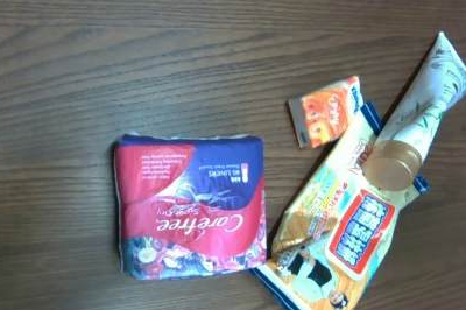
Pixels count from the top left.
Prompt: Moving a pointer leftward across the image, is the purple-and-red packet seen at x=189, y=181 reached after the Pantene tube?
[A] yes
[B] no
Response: [A]

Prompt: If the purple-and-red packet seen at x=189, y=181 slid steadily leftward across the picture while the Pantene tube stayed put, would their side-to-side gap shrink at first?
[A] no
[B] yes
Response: [A]

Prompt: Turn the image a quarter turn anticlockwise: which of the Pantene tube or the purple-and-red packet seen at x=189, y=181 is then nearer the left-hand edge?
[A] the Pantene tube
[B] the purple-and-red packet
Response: [A]

